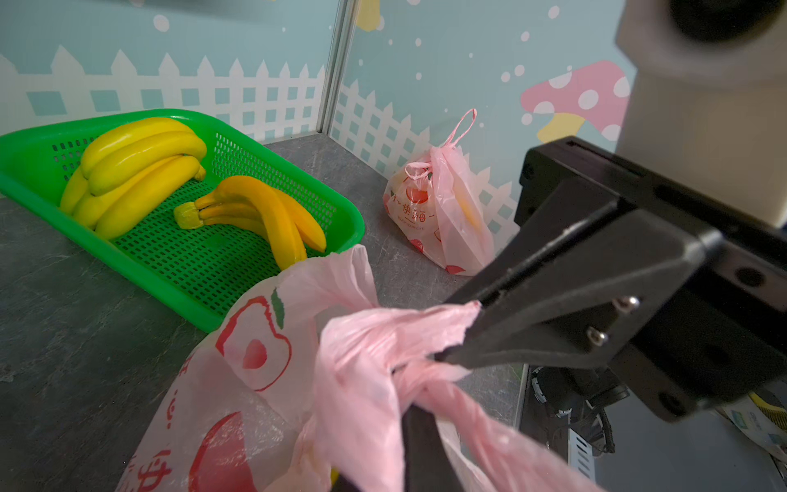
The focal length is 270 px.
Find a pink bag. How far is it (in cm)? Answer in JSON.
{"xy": [430, 199], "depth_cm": 51.9}
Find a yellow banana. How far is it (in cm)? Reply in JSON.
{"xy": [146, 195], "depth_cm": 36.2}
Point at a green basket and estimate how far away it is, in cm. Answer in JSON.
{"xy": [198, 267], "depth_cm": 37.8}
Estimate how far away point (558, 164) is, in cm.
11.6
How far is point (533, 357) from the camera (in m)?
0.10
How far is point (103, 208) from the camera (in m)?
0.34
